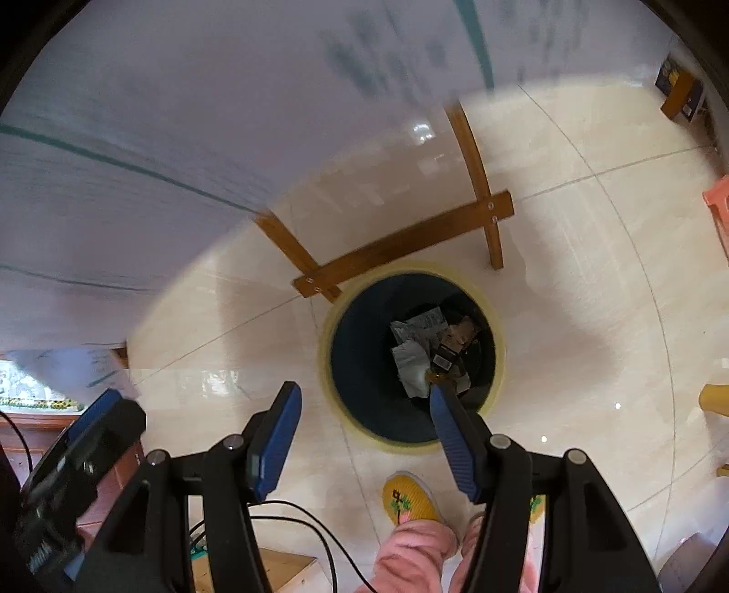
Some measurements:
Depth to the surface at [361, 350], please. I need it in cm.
44.9 cm, roughly.
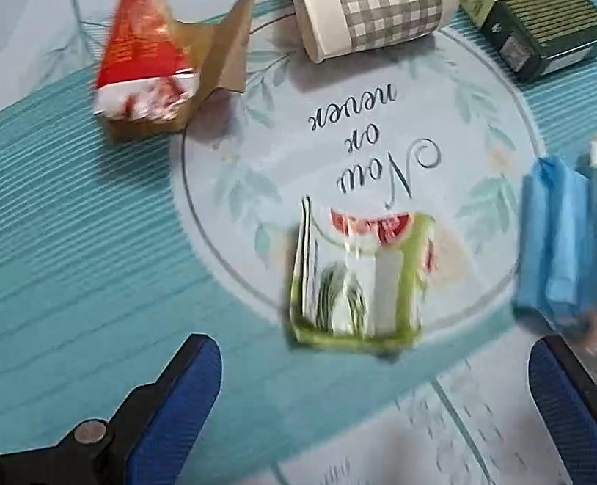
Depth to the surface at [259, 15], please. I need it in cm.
24.0 cm, roughly.
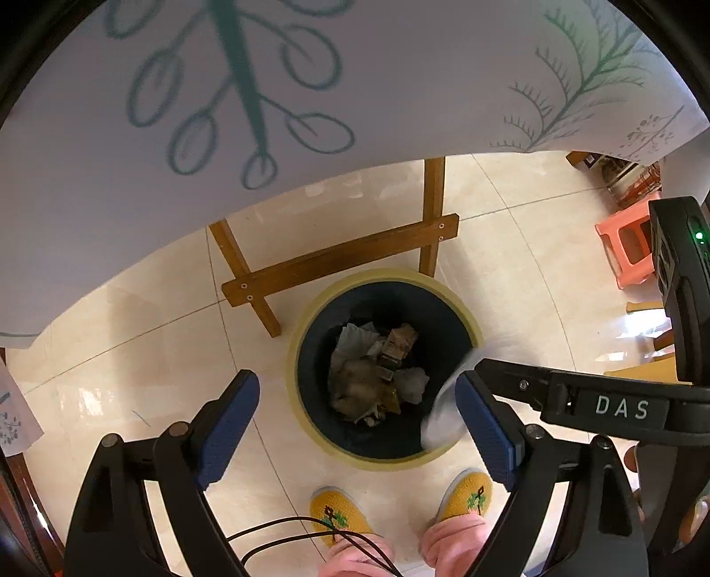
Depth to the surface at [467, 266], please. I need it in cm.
58.2 cm, roughly.
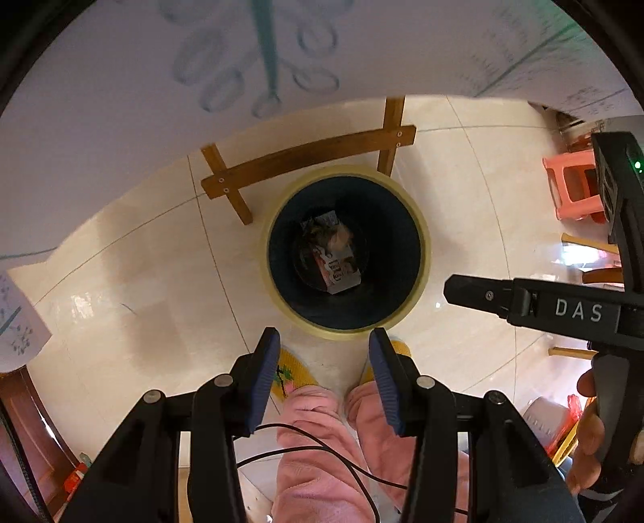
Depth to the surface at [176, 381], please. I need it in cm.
55.1 cm, roughly.
